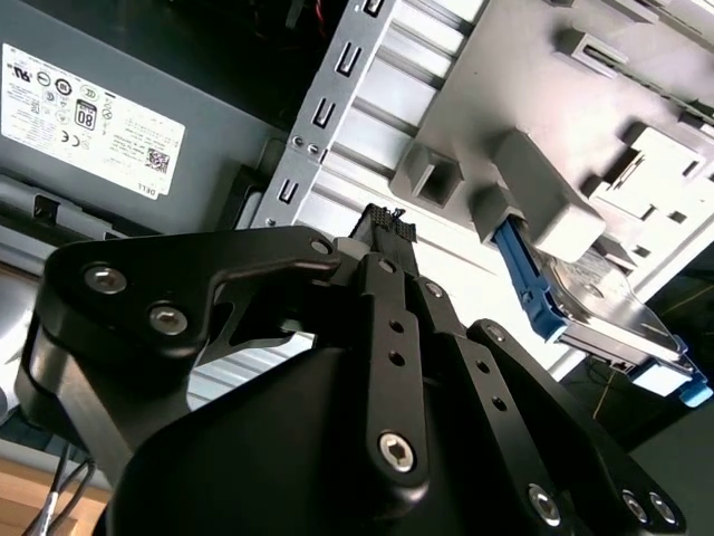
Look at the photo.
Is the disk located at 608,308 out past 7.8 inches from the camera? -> yep
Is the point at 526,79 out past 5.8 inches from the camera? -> yep
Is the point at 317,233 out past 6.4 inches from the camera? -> nope
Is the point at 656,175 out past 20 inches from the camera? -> nope
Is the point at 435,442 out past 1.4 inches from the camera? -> yep
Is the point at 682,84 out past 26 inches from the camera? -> nope
